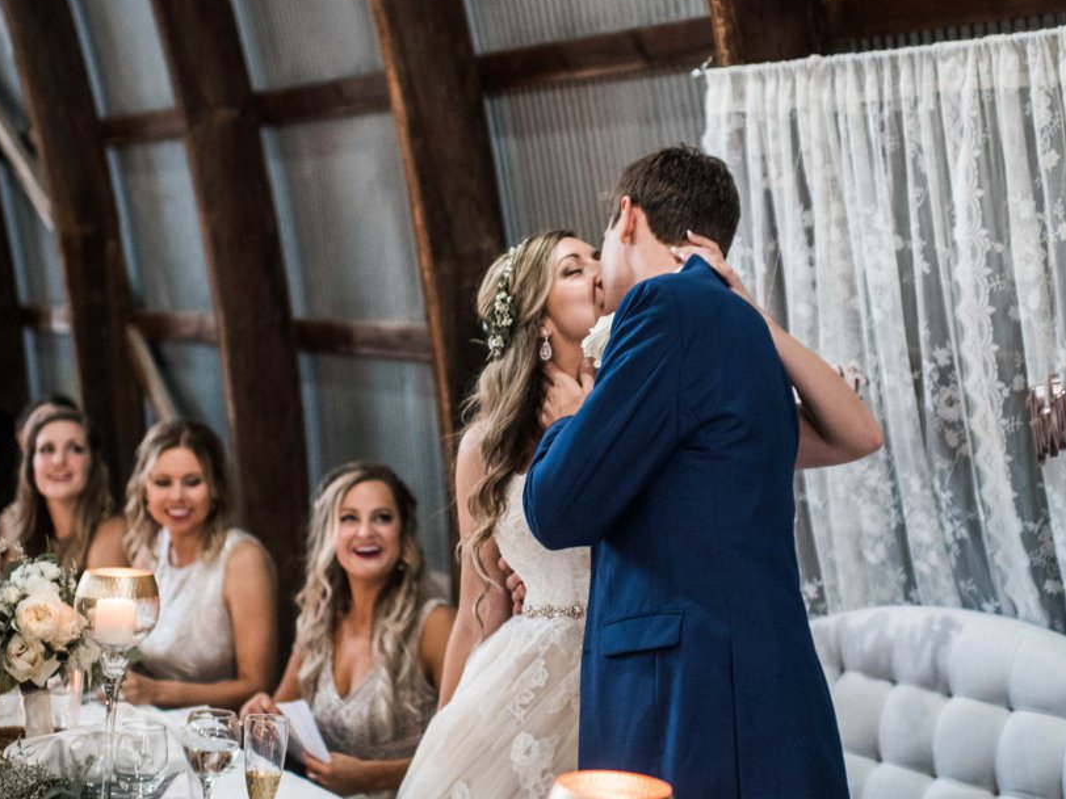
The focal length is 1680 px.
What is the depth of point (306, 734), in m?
3.541
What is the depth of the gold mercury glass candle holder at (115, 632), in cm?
288.9
